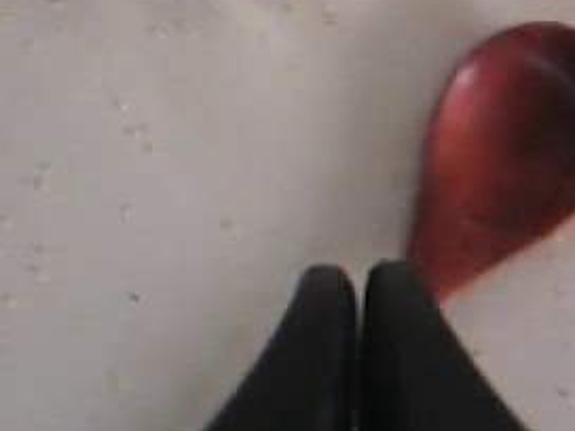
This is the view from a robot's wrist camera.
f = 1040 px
1. How far into the scene is pixel (x=176, y=203), counting from the camera? A rough figure will do.
Around 0.26 m.
2. Roughly how far is pixel (x=165, y=22) from pixel (x=176, y=203) in the actual scene? A rough figure will do.
Around 0.05 m.
3. Say the depth of pixel (x=132, y=417). A rough figure will do.
Around 0.25 m.
4. Please compute the straight-line distance between pixel (x=182, y=349) and pixel (x=132, y=417). A rough figure will do.
Around 0.02 m.
5. Estimate how far from the lens pixel (x=45, y=421) is. A rough figure will do.
Around 0.25 m.
